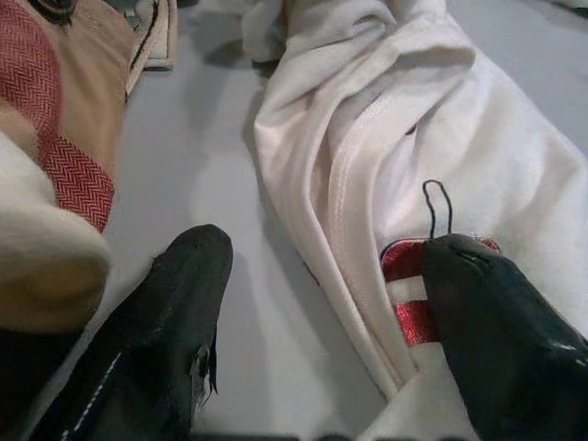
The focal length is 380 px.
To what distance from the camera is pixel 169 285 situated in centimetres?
7.1

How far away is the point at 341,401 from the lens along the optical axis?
9.2 centimetres

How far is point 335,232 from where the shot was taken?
108 mm

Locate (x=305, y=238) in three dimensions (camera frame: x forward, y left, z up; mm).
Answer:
(113, -2, -5)

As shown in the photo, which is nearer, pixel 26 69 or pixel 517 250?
pixel 26 69

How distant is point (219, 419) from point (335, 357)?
3.2cm

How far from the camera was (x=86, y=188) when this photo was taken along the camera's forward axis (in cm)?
8.3

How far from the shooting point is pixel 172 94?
162 mm

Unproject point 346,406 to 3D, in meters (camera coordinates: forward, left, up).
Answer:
(0.091, -0.012, -0.045)

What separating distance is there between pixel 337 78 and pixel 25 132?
0.352 ft

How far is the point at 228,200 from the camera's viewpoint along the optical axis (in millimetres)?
129

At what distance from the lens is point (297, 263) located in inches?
4.54

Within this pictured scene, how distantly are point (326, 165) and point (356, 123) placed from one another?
0.064ft

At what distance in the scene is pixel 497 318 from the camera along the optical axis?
67mm

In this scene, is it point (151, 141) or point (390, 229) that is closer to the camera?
point (390, 229)

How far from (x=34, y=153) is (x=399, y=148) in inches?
4.01

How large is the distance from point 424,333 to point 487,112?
0.315ft

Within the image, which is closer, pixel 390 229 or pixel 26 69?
pixel 26 69

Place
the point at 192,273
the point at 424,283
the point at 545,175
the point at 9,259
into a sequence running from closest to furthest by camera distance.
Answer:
the point at 9,259, the point at 192,273, the point at 424,283, the point at 545,175

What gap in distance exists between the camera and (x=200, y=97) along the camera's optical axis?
164 mm

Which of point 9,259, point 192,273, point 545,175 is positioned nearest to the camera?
point 9,259

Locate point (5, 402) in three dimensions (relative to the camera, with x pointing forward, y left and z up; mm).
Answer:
(73, 57, -35)

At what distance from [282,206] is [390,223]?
0.04 meters
